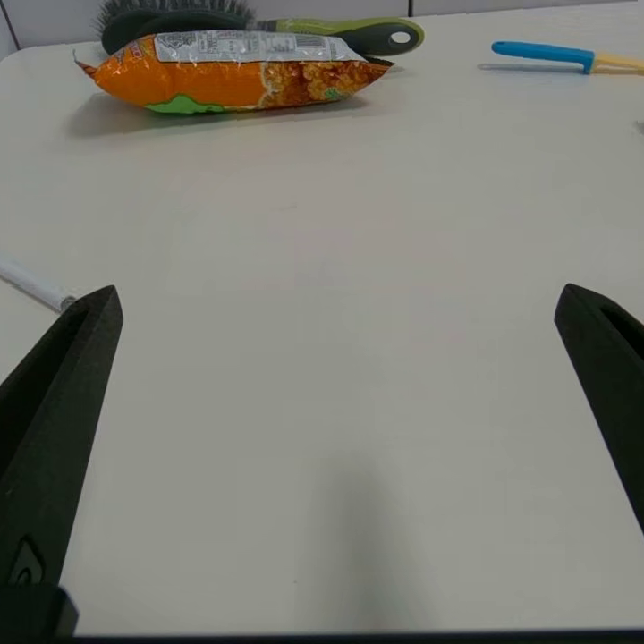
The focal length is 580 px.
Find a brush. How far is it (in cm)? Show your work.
Pixel: (376, 38)
Endpoints: (97, 26), (420, 28)
Span in pixels = sqrt((420 - 97)**2 + (28 - 26)**2) = 323 px
Real span ~ 27.4 cm
Depth = focal length * real span / span in pixels = 580 * 27.4 / 323 = 49.2 cm
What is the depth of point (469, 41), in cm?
52.5
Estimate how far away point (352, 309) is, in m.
0.267
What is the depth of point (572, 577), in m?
0.171
